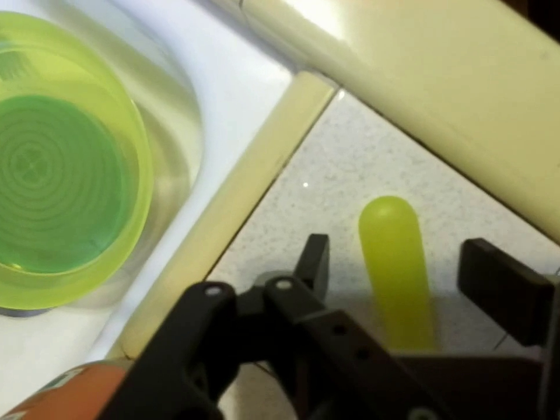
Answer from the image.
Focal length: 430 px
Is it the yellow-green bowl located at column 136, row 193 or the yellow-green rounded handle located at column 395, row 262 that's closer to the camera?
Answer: The yellow-green rounded handle.
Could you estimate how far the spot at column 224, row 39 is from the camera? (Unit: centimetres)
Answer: 17.9 centimetres.
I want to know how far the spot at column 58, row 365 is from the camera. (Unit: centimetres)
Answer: 37.7 centimetres.
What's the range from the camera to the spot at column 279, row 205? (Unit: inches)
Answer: 6.5 inches.
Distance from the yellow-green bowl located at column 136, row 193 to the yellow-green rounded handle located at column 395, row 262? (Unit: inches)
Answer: 7.8 inches.
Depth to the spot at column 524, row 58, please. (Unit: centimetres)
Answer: 14.0 centimetres.
